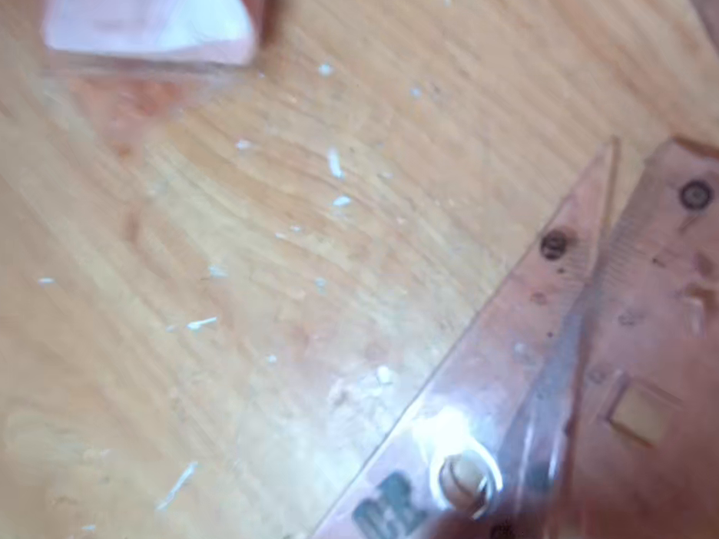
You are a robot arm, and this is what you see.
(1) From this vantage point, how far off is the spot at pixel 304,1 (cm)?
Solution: around 11.2 centimetres
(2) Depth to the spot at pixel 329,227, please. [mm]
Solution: around 111 millimetres
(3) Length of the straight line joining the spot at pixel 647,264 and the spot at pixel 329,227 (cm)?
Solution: around 6.2 centimetres
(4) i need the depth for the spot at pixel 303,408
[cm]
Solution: around 11.7 centimetres
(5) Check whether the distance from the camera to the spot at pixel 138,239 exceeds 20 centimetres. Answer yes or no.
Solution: no
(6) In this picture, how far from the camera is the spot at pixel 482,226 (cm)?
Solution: around 9.4 centimetres
